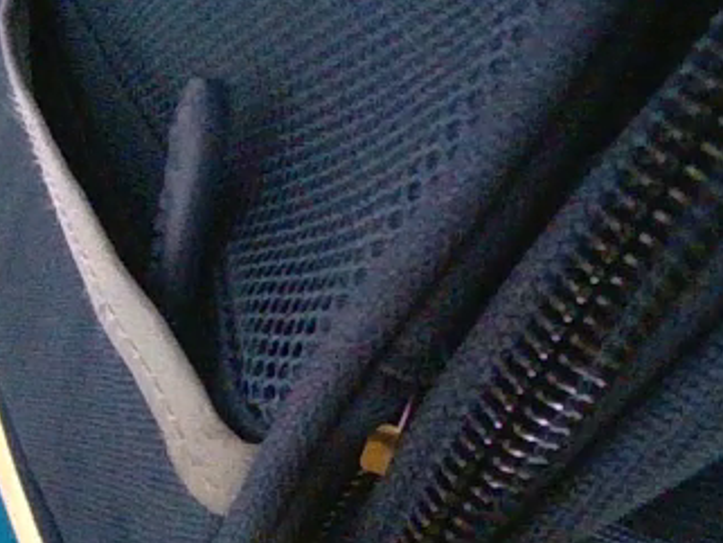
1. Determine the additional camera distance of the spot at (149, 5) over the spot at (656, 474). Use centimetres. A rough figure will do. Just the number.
5
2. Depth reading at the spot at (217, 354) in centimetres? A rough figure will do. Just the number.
11
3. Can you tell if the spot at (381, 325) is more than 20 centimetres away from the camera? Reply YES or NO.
NO
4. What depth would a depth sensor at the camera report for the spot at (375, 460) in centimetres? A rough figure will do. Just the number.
9
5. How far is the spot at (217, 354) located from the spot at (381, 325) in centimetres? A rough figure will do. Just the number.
4
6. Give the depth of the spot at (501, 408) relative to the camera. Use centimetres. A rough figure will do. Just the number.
7
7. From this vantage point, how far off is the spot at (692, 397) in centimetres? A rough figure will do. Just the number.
7
